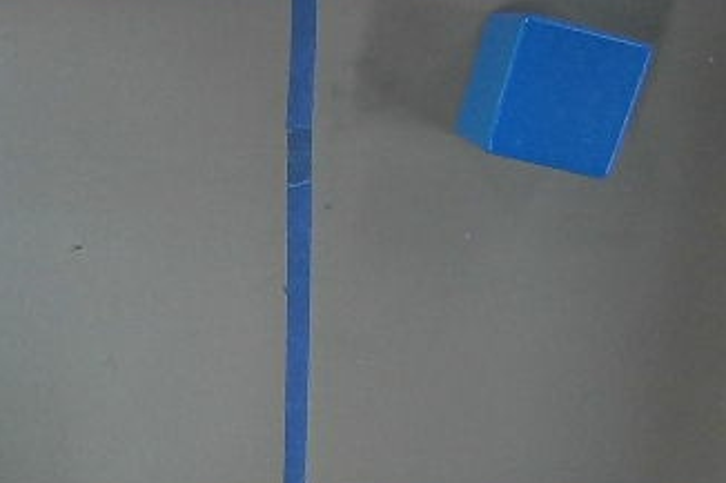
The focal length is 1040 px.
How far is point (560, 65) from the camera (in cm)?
36.9
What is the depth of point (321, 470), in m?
0.48
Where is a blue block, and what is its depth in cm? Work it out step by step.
Pixel: (555, 85)
Endpoints: (474, 72), (631, 114)
Size in pixels = sqrt((631 - 474)^2 + (114 - 72)^2) = 163 px
Physical size ≈ 6.2 cm
Depth = focal length * physical size / size in pixels = 1040 * 6.2 / 163 = 39.6 cm
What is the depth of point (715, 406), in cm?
47.3
